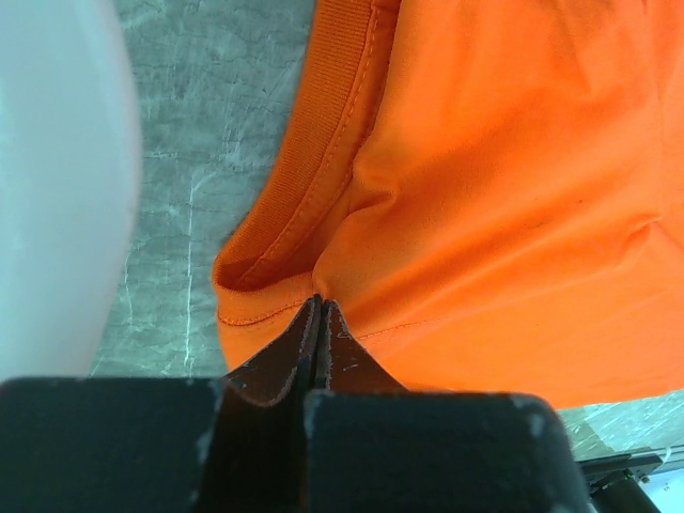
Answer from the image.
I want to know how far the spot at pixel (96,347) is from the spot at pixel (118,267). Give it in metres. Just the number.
0.045
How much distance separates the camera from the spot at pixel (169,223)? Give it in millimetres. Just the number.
152
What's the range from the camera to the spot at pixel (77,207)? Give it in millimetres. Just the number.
138
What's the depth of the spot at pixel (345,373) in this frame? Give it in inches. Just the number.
3.2
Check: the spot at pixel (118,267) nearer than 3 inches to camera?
no
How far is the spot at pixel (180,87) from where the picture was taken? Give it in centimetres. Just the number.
12.6
